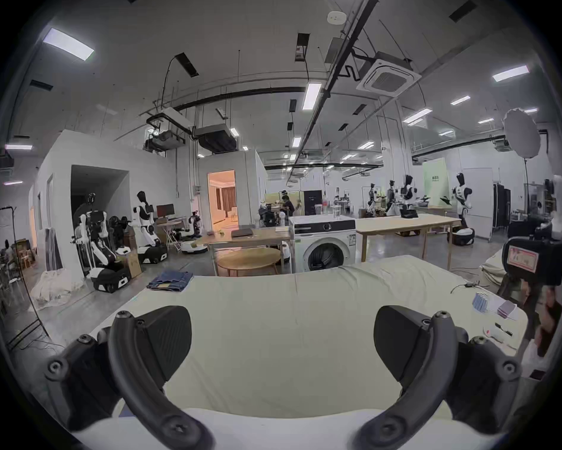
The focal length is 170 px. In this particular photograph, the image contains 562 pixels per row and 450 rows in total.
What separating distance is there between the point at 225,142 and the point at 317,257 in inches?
204.04

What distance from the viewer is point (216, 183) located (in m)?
6.311

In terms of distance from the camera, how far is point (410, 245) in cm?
293.9

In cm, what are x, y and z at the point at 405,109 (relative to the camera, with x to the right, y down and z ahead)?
(537.9, -496.7, 484.0)

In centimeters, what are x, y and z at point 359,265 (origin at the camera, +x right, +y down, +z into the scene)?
(54.5, 27.9, 107.4)

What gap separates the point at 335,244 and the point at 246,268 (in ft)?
2.868

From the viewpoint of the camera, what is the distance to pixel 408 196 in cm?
344.7

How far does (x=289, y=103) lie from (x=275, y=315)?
742.1 cm

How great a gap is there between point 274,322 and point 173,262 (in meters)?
3.251

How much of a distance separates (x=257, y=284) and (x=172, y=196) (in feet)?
18.907

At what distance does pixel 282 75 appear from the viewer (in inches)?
124.82

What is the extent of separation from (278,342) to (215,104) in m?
7.464

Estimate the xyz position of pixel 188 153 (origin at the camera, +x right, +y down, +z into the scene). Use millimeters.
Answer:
(-3323, -2573, 5141)

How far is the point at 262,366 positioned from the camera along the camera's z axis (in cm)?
39.1

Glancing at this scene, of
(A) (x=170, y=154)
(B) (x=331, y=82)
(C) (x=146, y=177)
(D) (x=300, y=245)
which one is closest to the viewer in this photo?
(D) (x=300, y=245)

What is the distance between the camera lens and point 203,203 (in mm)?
6054

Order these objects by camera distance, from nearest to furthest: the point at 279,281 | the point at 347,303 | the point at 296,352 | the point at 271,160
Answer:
the point at 296,352 < the point at 347,303 < the point at 279,281 < the point at 271,160

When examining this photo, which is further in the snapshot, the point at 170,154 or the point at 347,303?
the point at 170,154

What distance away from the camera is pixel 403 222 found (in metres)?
1.626

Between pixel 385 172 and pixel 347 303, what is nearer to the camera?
pixel 347 303

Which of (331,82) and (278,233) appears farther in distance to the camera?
(331,82)

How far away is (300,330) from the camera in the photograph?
1.811 feet

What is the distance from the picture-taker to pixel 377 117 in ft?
17.786
